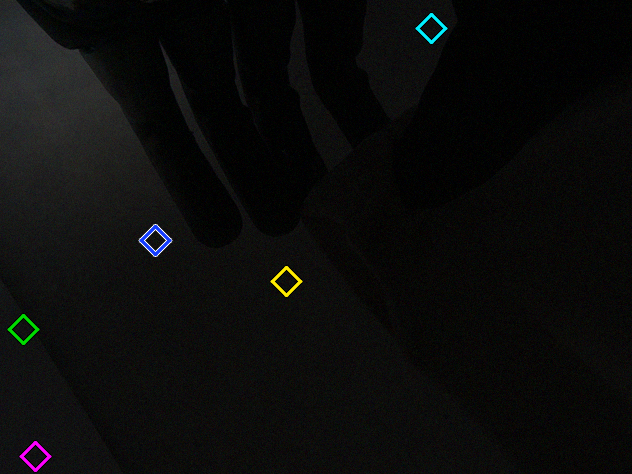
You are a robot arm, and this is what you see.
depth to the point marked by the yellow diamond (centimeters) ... 78
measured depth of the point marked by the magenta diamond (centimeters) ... 54
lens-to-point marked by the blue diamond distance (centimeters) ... 81
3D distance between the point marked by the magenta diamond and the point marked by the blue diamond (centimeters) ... 41
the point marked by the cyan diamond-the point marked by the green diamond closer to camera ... point marked by the green diamond
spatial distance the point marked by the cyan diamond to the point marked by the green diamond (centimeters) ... 111
